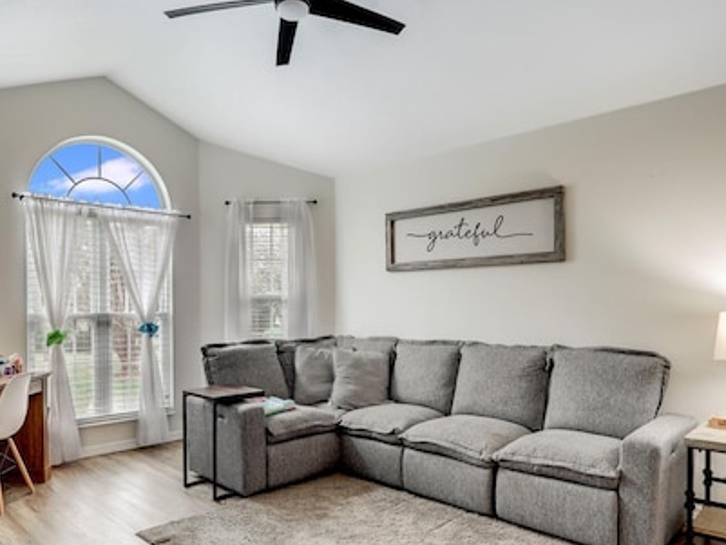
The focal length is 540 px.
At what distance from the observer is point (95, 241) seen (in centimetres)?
447

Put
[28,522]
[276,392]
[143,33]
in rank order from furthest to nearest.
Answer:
[276,392] > [143,33] > [28,522]

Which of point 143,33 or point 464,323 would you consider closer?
point 143,33

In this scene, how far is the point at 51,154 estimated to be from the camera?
14.3ft

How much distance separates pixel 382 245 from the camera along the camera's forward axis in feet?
16.6

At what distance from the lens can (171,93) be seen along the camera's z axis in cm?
448

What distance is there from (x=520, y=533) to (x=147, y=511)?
2.23 metres

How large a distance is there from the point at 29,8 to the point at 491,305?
3538 mm

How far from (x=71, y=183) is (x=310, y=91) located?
217 cm

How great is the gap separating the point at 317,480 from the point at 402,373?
109cm

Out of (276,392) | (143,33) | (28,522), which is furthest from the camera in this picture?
(276,392)

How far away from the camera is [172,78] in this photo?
4.24 m

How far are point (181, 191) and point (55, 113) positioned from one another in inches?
46.5

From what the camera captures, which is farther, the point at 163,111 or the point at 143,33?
the point at 163,111

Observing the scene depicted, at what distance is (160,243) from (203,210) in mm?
565

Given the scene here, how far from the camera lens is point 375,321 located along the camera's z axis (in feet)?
16.7

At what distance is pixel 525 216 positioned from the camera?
162 inches

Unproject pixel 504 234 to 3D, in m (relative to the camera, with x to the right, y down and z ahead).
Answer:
(1.06, -0.28, 4.22)

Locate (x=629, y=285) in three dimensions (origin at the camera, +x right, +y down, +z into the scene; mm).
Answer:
(1719, 91, 3633)

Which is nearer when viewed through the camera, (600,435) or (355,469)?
(600,435)

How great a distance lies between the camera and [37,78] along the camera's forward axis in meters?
4.07

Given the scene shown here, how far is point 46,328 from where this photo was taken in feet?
13.8

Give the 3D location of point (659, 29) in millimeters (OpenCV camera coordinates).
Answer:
(1518, -1238, 2961)
